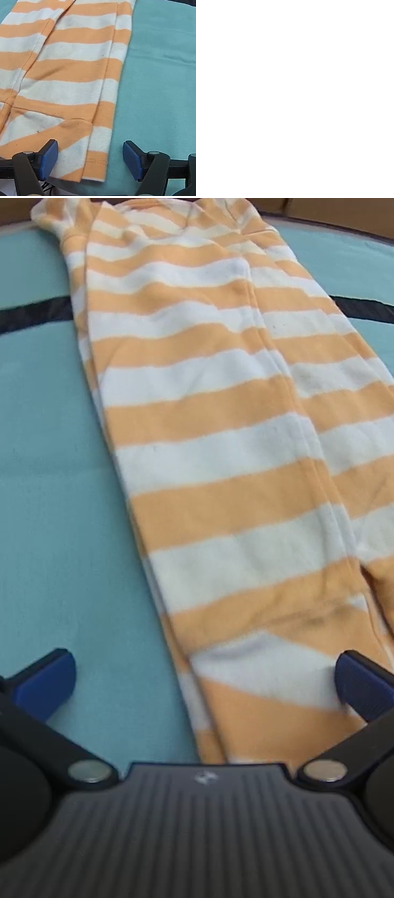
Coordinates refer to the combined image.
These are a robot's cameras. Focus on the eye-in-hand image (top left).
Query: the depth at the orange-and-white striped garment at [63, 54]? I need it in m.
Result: I'd estimate 0.20 m.
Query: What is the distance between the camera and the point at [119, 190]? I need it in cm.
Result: I'd estimate 15 cm.
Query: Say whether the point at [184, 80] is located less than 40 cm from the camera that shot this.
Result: Yes.
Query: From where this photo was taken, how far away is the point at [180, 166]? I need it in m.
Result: I'd estimate 0.09 m.
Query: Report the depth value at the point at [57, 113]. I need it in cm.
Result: Approximately 17 cm.
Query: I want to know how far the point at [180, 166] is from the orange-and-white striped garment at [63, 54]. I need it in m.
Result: Roughly 0.16 m in a straight line.
